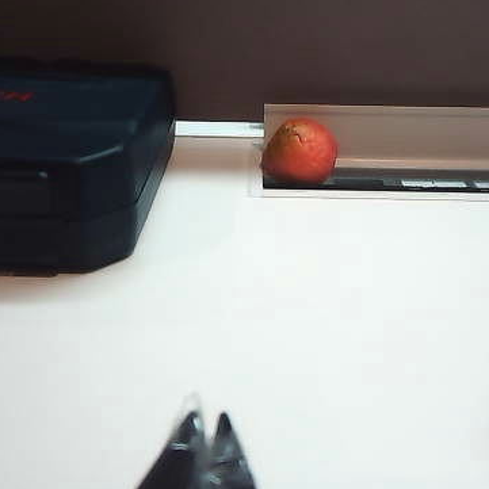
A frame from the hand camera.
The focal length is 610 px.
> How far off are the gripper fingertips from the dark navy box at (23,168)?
354 mm
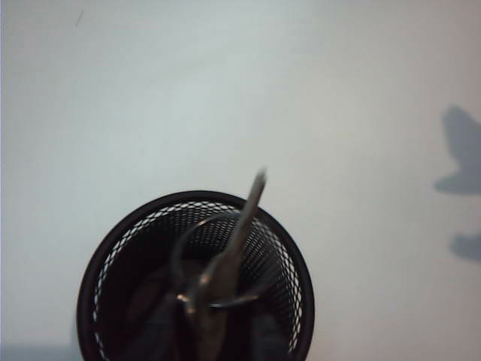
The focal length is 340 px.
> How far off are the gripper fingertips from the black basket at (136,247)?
72 mm
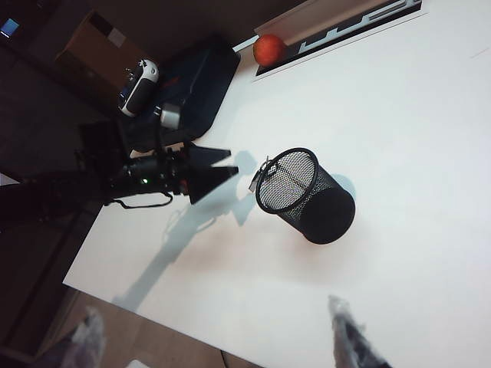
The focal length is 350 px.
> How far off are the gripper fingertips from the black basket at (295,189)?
372 mm
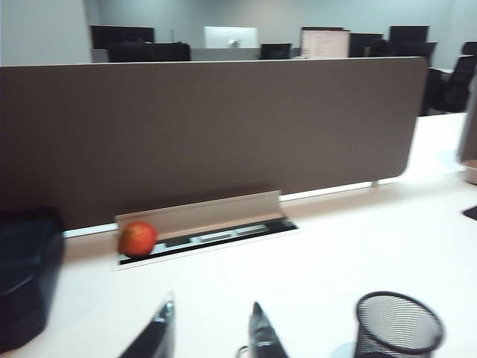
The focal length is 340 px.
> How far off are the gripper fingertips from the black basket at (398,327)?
382 mm
